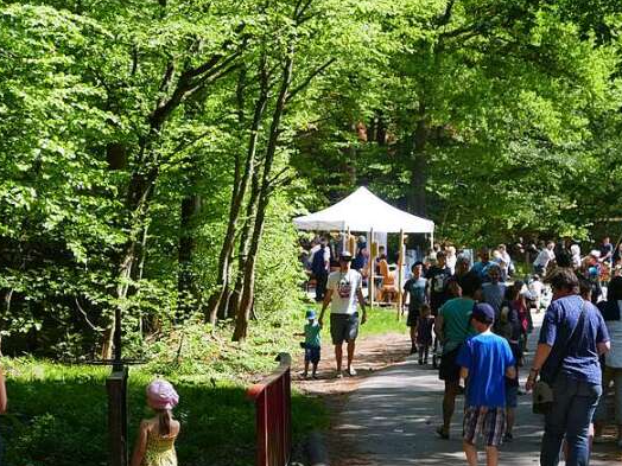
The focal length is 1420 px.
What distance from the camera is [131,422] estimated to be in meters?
18.2

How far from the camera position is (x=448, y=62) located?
129ft

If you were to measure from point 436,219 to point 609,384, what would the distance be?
113ft

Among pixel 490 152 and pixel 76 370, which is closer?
pixel 76 370

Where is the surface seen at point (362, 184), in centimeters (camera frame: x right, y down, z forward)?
(185, -173, 5089)

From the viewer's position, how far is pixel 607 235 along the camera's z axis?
51.8m

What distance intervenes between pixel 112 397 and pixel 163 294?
1017 centimetres

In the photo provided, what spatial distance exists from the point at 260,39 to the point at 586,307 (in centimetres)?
1105

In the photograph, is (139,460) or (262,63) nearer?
(139,460)

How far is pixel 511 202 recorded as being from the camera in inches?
1867

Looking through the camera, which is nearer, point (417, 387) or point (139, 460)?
point (139, 460)

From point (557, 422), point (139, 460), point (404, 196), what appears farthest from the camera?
point (404, 196)

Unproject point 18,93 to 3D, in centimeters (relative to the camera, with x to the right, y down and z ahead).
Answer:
(-258, -124, 1255)

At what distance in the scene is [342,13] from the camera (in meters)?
23.0

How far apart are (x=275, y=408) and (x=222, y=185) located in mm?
14777

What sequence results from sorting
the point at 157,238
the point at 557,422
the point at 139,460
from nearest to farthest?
the point at 139,460 → the point at 557,422 → the point at 157,238

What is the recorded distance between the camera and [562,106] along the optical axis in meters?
41.4

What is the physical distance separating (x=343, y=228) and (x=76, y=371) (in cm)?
1426

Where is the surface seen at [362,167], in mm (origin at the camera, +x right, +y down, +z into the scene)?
(1819, -2296, 50193)

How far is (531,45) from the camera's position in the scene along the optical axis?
39.5 m

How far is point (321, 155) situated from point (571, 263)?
543 inches

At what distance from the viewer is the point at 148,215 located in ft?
75.2

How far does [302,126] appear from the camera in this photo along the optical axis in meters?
32.3
